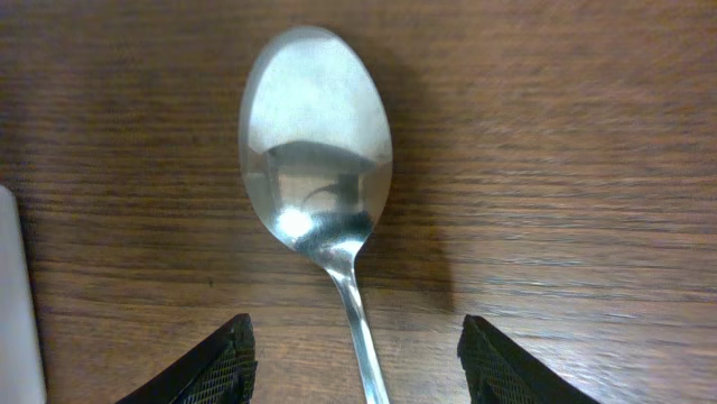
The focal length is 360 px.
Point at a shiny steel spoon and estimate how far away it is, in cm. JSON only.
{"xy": [319, 146], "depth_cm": 9.3}
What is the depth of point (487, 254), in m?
0.104
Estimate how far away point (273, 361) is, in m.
0.115
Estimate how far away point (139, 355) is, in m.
0.121
